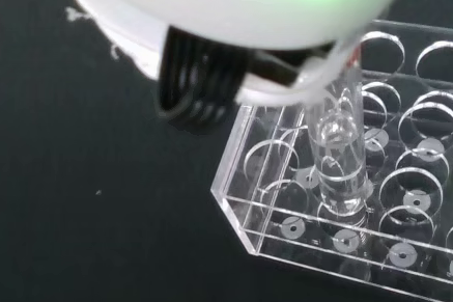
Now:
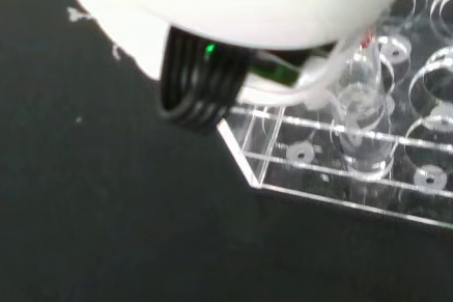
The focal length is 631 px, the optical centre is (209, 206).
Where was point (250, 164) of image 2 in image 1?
[248, 237]
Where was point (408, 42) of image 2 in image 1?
[386, 135]
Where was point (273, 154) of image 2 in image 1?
[268, 232]
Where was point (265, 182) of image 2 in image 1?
[262, 251]
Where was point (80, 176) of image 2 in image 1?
[98, 243]
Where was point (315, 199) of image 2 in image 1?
[306, 268]
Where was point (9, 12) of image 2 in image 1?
[39, 95]
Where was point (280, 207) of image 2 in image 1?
[274, 275]
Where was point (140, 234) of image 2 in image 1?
[151, 296]
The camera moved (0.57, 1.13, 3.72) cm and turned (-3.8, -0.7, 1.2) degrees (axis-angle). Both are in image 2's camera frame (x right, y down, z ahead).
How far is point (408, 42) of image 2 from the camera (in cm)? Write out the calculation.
Match in image 1: (386, 135)
Lens distortion: small
With the camera's turn undone = (386, 135) rotated by (3.8, 0.7, -1.2) degrees = (394, 88)
Disparity in y = 88 - 42 = 46 px
Pixels from centre = 88 - 206 = -118 px
Depth = (focal length * move down - pixels from centre * move ahead) / disparity = (631 * 1.13 - (-118) * 3.72) / 46 = (713.03 - (-438.96)) / 46 = 1151.99 / 46 = 25.0 cm
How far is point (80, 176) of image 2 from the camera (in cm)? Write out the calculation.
Match in image 1: (98, 243)
Lens distortion: small
With the camera's turn undone = (98, 243) rotated by (3.8, 0.7, -1.2) degrees = (106, 203)
Disparity in y = 203 - 176 = 27 px
Pixels from centre = 203 - 206 = -3 px
Depth = (focal length * move down - pixels from centre * move ahead) / disparity = (631 * 1.13 - (-3) * 3.72) / 27 = (713.03 - (-11.16)) / 27 = 724.19 / 27 = 26.8 cm
